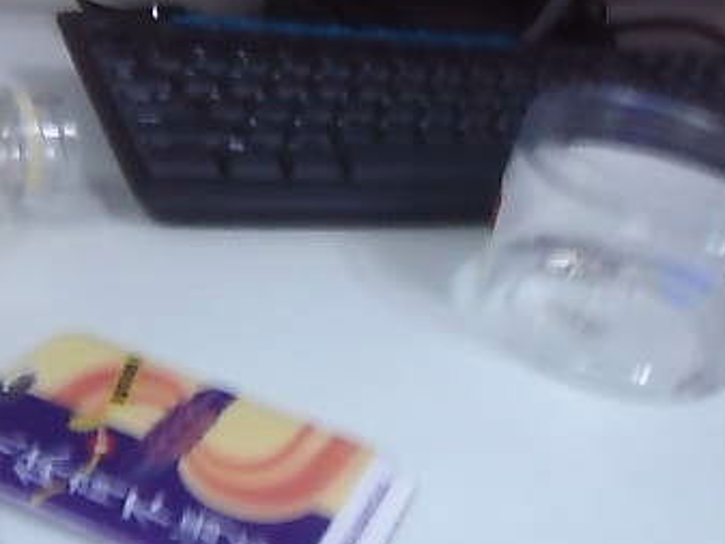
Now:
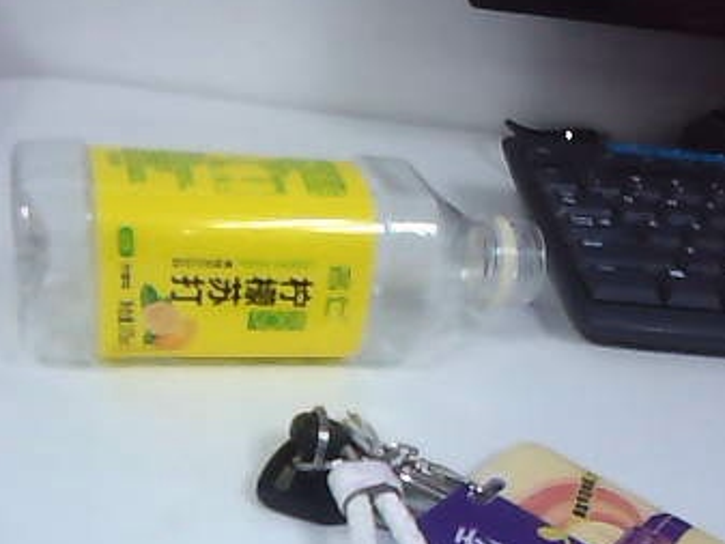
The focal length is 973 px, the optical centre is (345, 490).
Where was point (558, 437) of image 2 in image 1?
[111, 324]
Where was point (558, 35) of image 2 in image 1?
out of view
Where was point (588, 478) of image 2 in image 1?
[132, 363]
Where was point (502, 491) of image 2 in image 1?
[31, 388]
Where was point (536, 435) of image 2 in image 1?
[87, 325]
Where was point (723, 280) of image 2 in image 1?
[285, 150]
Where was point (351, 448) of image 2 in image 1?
out of view
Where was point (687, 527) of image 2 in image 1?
[233, 400]
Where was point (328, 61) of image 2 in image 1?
out of view
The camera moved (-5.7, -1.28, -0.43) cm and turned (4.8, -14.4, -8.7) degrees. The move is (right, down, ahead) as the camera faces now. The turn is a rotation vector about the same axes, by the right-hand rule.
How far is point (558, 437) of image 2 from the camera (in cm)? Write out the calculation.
In image 1: (111, 324)
Lens distortion: small
With the camera's turn undone = (111, 324) rotated by (-4.8, 14.4, 8.7) degrees = (381, 396)
Shift in x = 381 - 558 = -177 px
Pixels from centre = 381 - 345 = 36 px
Depth = (focal length × move right - pixels from centre × move ahead) / shift = (973 × (-5.7) - 36 × (-0.43)) / (-177) = (-5546.1 - (-15.48)) / (-177) = -5530.62 / (-177) = 31.2 cm
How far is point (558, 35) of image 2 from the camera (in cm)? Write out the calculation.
In image 1: out of view, so can't triangulate
Depth by eye ≈ 53.7 cm
